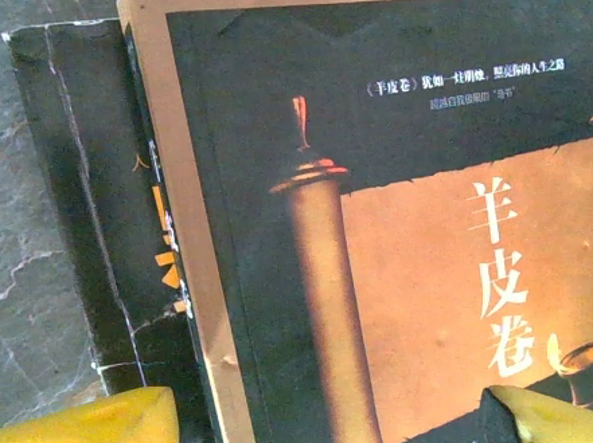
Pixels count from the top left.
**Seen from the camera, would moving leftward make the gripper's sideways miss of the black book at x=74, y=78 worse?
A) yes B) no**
B

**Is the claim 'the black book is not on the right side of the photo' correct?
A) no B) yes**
B

